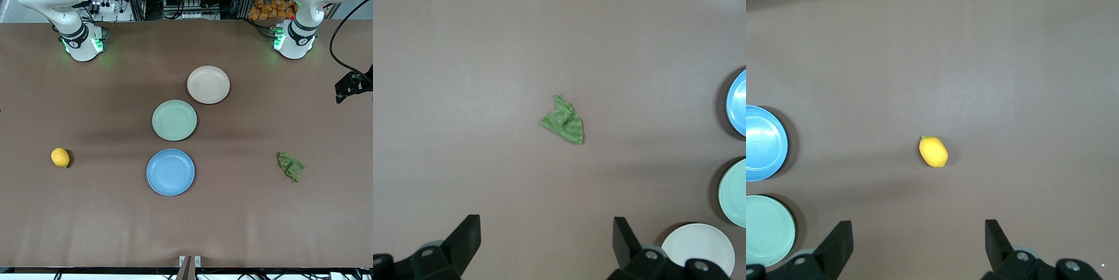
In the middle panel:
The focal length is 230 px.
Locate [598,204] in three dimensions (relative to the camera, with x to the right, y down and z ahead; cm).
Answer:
(10.1, 16.9, 61.8)

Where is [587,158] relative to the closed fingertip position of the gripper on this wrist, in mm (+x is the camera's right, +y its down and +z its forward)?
(79, -18, 442)

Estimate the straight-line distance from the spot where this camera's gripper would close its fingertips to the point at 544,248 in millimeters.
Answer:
529

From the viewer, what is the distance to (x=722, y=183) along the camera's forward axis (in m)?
0.587

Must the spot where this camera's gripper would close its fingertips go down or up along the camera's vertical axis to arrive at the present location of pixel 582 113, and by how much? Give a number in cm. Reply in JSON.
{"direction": "up", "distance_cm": 13.8}

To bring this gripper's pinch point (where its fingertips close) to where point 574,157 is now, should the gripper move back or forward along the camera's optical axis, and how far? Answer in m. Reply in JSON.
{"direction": "forward", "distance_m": 0.442}

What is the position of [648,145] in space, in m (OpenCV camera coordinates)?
(0.232, 0.010, 0.598)

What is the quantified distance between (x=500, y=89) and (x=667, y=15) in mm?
465

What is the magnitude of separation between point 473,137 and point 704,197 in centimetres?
64.4

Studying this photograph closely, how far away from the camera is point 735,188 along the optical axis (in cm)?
59.3

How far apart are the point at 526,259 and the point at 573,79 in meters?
0.518

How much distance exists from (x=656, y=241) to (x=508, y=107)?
544 mm

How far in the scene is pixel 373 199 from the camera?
24.93 inches

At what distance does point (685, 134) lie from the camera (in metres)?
0.592

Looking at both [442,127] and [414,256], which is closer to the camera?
[414,256]

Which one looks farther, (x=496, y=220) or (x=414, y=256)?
(x=496, y=220)

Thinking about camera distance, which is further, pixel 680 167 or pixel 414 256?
pixel 680 167

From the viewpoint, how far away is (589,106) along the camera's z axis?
1.940 ft

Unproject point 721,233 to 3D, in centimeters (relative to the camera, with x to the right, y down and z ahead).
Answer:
(42.9, 24.3, 60.0)

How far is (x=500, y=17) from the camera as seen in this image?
1.879ft

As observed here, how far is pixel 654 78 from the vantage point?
1.901ft

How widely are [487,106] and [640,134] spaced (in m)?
0.412

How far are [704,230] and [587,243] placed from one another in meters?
0.319

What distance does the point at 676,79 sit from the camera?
1.897 feet

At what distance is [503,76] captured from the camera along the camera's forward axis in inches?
23.17

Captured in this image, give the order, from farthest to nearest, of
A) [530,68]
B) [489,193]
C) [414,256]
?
[489,193], [530,68], [414,256]

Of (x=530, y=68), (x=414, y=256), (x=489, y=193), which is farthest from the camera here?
(x=489, y=193)
